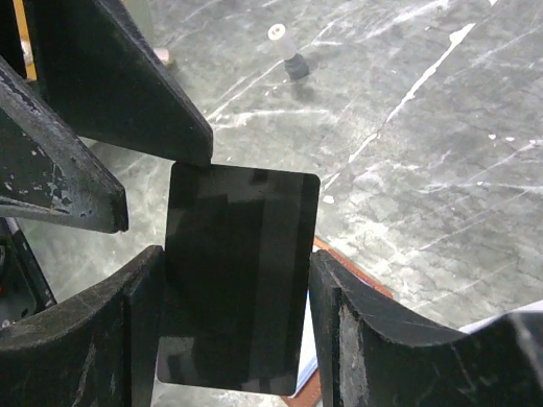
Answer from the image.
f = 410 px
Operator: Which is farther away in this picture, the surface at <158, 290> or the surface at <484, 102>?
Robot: the surface at <484, 102>
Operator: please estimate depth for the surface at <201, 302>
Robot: 14.9 cm
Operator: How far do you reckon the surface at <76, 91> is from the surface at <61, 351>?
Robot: 10.9 cm
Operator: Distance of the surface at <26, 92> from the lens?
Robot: 9.7 cm
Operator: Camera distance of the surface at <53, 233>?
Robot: 44.1 cm
